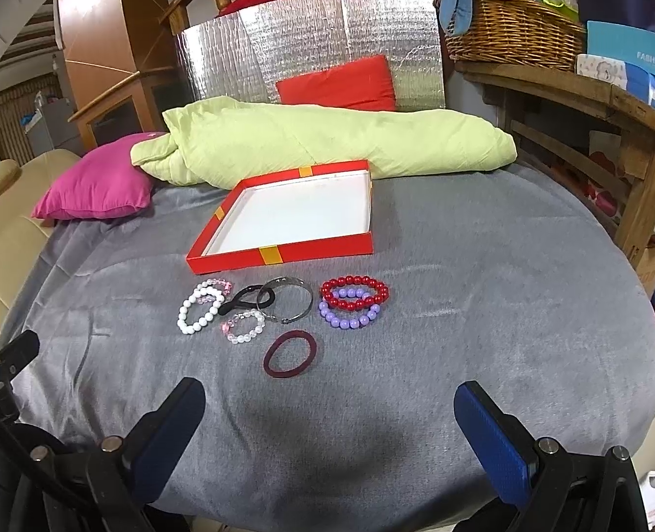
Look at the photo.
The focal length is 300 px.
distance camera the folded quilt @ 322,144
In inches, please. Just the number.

22.1

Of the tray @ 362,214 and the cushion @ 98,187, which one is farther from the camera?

cushion

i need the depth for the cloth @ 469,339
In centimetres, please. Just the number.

26.0

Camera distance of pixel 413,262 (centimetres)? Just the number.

36.1

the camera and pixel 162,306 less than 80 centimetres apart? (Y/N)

Y

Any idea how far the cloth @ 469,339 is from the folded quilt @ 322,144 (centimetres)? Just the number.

45.7

